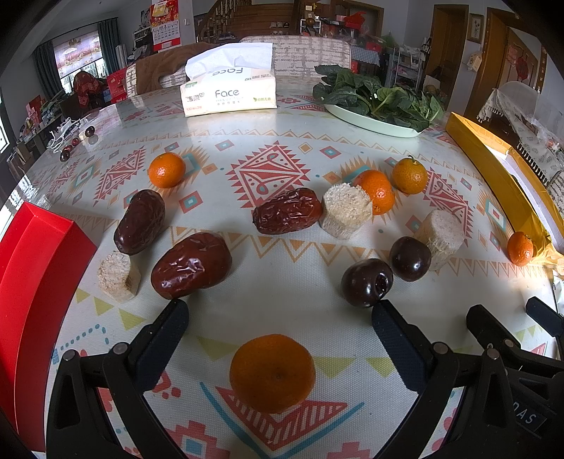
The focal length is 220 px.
I'm curious how wide the dark date at (x=294, y=209) is. Give it in cm. Digits only. 2.3
How long is the dark date at (x=294, y=209) in actual size, in cm? Digits only. 4.0
Between the small dark fruit at (x=369, y=279) and the tissue box at (x=238, y=88), what's closest to the camera? small dark fruit
Tell me how far into the scene the dark date at (x=294, y=209) sits, measured from the camera. Give it in cm. Digits only. 12.5
